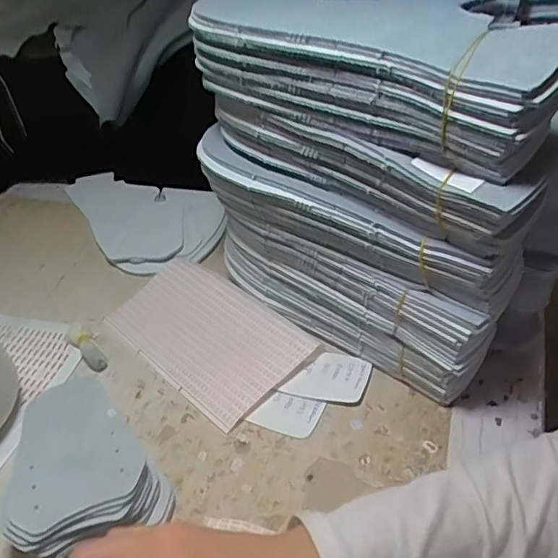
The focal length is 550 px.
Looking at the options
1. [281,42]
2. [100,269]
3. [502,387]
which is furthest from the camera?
[100,269]

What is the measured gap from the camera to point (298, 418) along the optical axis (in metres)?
0.441

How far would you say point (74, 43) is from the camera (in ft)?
5.867

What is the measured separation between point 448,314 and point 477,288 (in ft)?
0.109

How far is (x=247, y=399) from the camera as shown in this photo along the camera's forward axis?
453 mm

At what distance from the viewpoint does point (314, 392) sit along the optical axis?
45.7cm

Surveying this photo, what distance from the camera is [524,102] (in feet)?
0.831

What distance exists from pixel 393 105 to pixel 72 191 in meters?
0.593

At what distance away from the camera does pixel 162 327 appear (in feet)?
1.776

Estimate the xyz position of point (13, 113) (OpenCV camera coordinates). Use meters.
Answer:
(-0.488, -0.305, 1.018)

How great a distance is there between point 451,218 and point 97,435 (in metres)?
0.283

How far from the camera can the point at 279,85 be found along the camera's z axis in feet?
1.184

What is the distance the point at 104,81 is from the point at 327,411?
1568 mm

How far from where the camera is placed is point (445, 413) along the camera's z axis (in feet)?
1.407

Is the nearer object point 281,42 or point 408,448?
point 281,42

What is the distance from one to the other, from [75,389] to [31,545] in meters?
0.118

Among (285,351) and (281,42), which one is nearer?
(281,42)

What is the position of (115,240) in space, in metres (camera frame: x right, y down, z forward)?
(-0.195, -0.046, 0.659)

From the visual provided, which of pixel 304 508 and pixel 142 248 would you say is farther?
pixel 142 248

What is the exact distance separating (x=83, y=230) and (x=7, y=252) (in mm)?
91

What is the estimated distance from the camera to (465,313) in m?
0.366

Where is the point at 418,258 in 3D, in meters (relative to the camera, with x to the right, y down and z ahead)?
(0.092, -0.014, 0.364)

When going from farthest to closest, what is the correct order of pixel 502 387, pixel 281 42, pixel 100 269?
1. pixel 100 269
2. pixel 502 387
3. pixel 281 42
